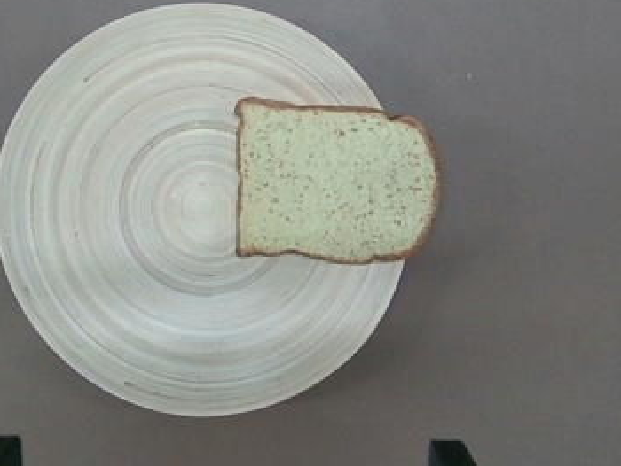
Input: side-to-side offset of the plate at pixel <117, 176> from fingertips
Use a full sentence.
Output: Laterally, the plate at pixel <117, 176> lies away from the gripper tips by 10 cm to the left.
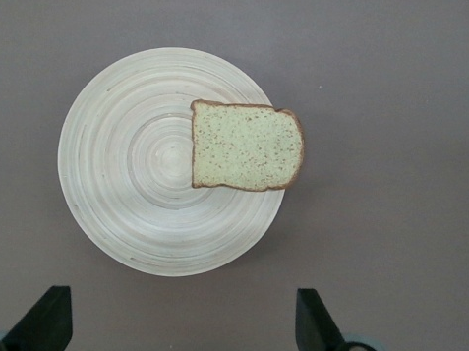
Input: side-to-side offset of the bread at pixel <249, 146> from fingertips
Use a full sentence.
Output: Laterally, the bread at pixel <249, 146> lies away from the gripper tips by 6 cm to the right.
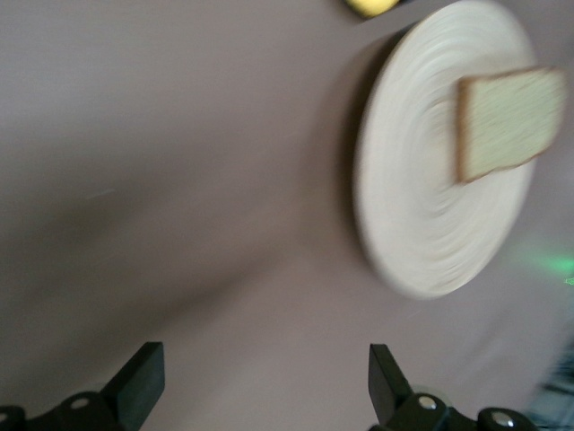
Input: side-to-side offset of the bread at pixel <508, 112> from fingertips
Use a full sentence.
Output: Laterally, the bread at pixel <508, 112> lies away from the gripper tips by 25 cm to the right.
